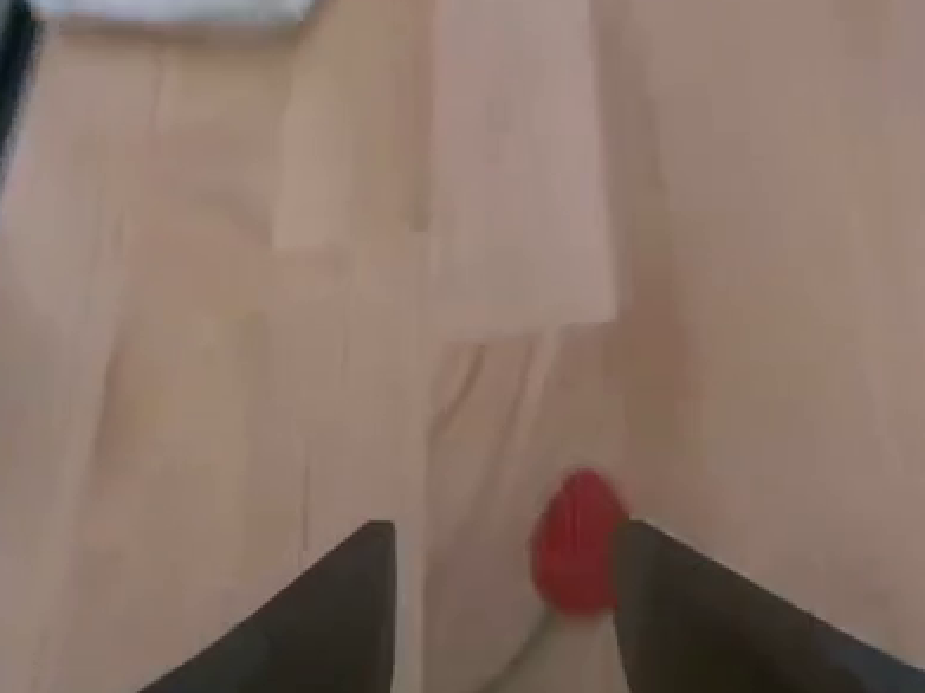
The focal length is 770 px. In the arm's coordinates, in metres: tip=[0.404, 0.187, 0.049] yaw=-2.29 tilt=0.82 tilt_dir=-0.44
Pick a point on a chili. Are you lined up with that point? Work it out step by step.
Chili: at (578, 547)
Going straight down, the gripper lands at: (570, 609)
Error right in the picture ~ 0.003 m
Error up in the picture ~ 0.010 m
Picture right, in the arm's axes = (cos(yaw), sin(yaw)) = (cos(-2.29), sin(-2.29)) = (-0.659, -0.752)
Picture up, in the arm's axes = (-sin(yaw), cos(yaw)) = (0.752, -0.659)
Move = error right * picture right + error up * picture up = 0.003 * (-0.659, -0.752) + 0.010 * (0.752, -0.659) = (0.006, -0.009) m
New position = tip + move = (0.404, 0.187) + (0.006, -0.009) = (0.410, 0.178) m
Length of the move = sqrt(0.006**2 + (-0.009)**2) = 0.011 m
Lined up (within 0.02 m)? 0.011 < 0.02, so yes
